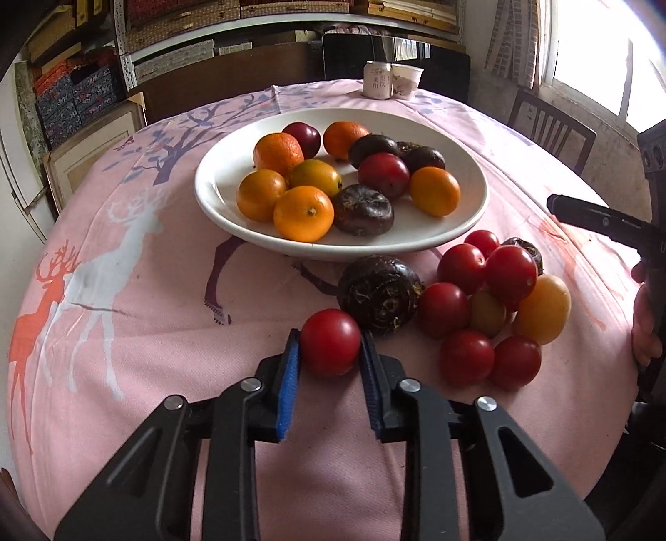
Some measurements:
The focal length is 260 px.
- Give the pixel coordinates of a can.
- [376, 80]
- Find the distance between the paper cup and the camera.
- 43.4 centimetres
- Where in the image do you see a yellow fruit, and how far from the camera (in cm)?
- [543, 310], 10.0 centimetres
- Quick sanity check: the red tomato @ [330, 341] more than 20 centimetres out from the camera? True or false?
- false
